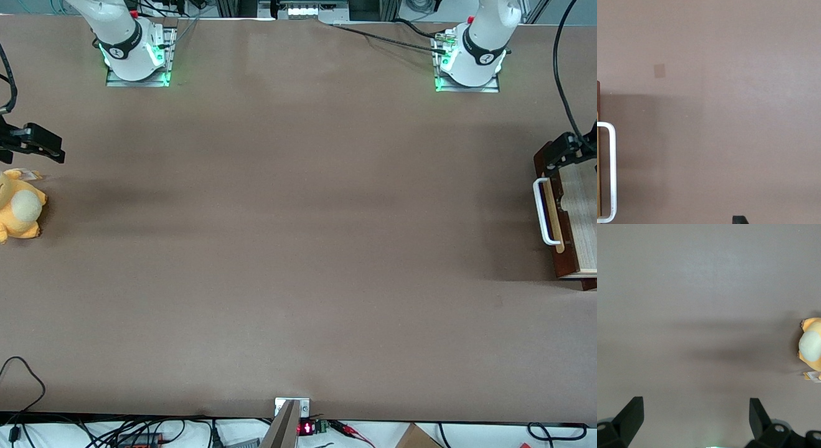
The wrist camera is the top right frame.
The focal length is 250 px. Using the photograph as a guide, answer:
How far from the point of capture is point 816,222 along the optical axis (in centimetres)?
59.9

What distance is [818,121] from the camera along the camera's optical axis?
0.596 meters

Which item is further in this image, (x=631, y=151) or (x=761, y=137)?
(x=761, y=137)

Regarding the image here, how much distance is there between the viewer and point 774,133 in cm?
58.4

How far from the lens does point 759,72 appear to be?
578 millimetres

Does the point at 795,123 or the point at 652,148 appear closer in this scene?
the point at 652,148

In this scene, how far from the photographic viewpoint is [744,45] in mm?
573

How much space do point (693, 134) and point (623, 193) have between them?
208 mm

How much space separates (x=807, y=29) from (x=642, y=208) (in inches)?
21.30

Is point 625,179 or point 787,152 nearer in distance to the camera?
point 625,179

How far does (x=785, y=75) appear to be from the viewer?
58.5cm

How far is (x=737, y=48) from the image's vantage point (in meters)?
0.571

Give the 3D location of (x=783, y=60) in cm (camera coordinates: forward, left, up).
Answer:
(58.5, -16.1, 11.2)

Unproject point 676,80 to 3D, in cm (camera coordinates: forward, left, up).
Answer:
(55.5, 7.1, 6.9)

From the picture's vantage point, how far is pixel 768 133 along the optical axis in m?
0.582

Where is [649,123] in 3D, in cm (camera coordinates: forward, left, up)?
(54.8, 13.2, -2.7)

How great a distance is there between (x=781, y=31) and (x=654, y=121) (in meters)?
0.341

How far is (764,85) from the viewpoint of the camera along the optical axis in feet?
1.902

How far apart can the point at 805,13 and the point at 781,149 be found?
0.300 meters

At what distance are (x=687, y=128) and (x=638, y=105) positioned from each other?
12.0cm

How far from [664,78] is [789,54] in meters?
0.279
